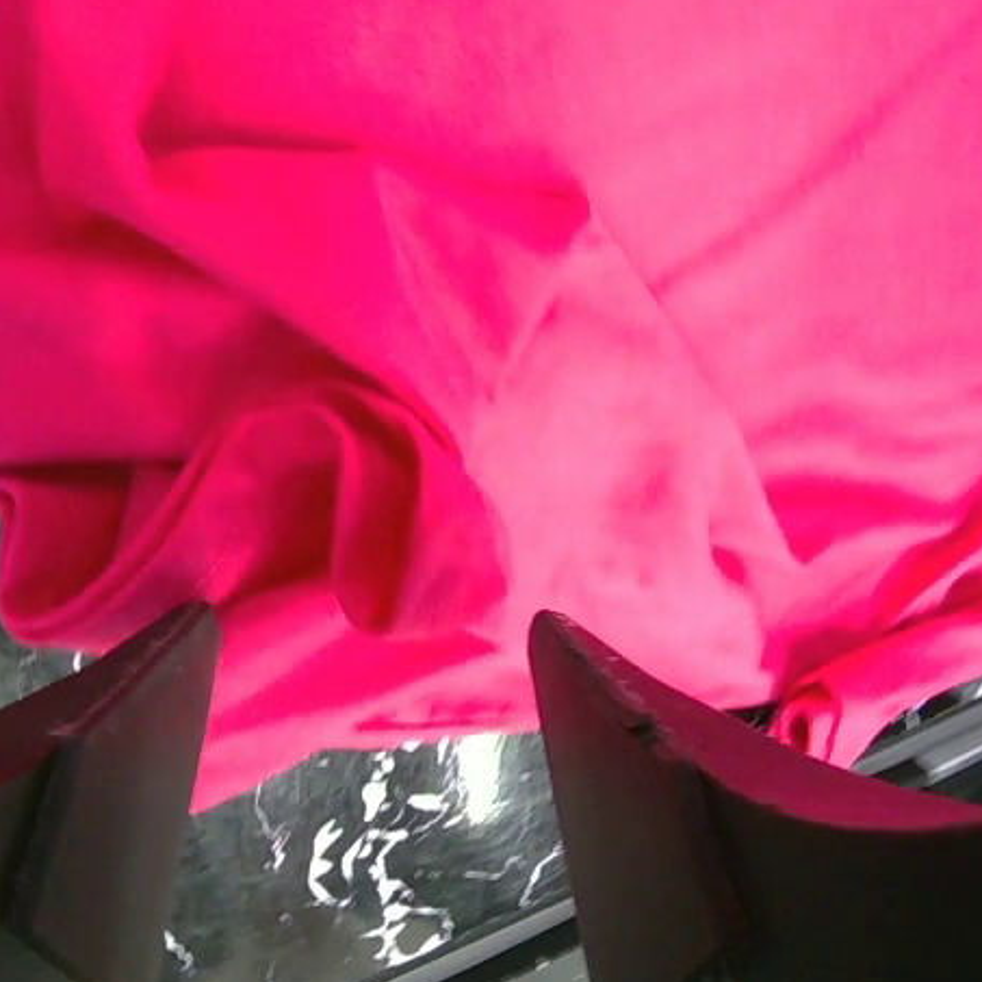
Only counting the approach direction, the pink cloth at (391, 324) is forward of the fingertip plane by 4 centimeters.
